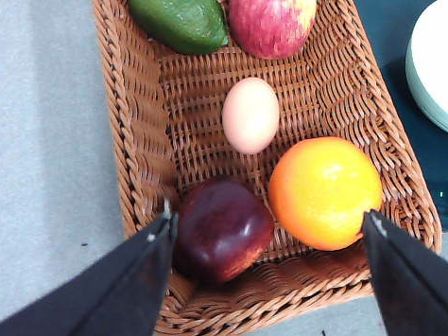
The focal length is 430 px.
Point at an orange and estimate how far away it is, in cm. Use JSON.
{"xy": [325, 183], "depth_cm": 27.8}
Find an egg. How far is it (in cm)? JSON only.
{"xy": [249, 111], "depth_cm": 31.3}
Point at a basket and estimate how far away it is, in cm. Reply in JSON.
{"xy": [165, 95], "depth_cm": 35.0}
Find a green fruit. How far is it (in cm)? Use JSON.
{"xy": [174, 9], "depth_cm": 32.4}
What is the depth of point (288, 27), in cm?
32.9
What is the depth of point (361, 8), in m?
0.429
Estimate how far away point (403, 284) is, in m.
0.096
